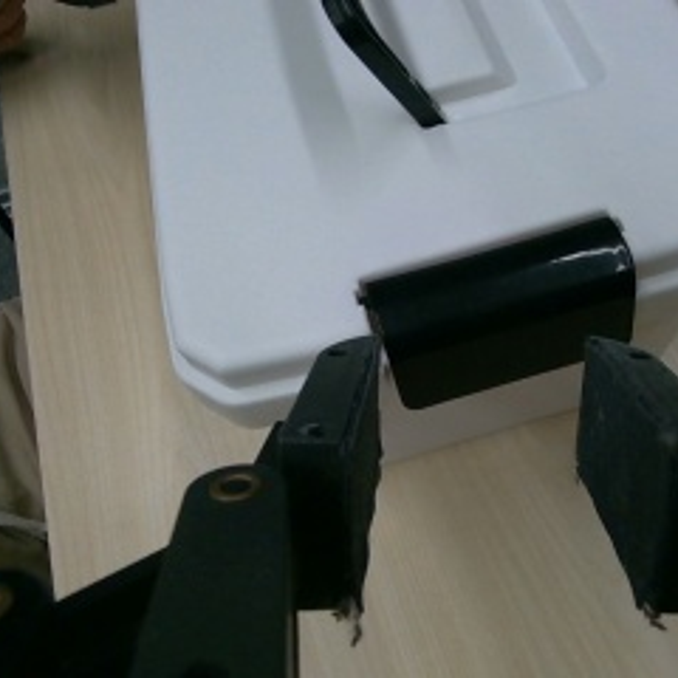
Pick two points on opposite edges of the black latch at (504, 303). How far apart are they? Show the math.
Real size ≈ 3.7 cm
Edges: (490, 253), (525, 378)
Size in the image = √((525 - 490)² + (378 - 253)²) = 130 px
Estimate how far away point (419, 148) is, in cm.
17.6
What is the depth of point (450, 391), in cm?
16.9
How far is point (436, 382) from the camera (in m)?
0.17
